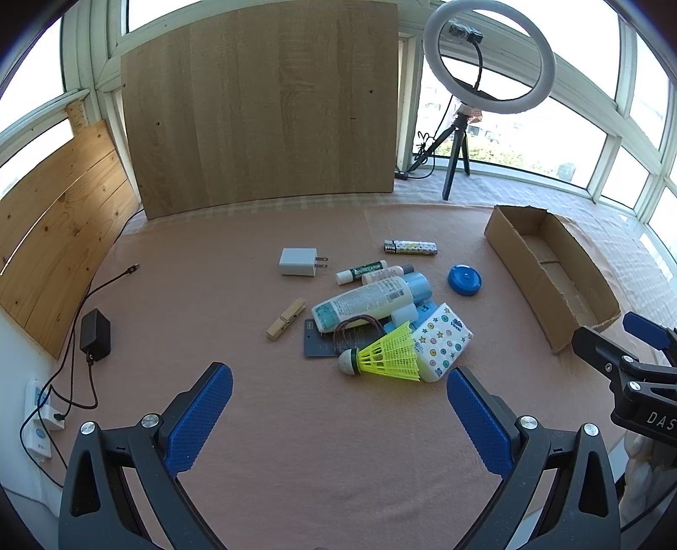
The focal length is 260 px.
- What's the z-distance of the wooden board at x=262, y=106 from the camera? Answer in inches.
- ~14.3 in
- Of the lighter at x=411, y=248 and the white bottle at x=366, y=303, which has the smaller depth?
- The white bottle
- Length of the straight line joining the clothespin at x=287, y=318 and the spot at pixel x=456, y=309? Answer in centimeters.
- ~21.4 cm
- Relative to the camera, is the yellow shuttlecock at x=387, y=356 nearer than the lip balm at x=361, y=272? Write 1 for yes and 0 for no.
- 1
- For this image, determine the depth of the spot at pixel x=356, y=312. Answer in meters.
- ~0.285 m
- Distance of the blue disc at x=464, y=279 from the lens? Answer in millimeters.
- ~330 mm
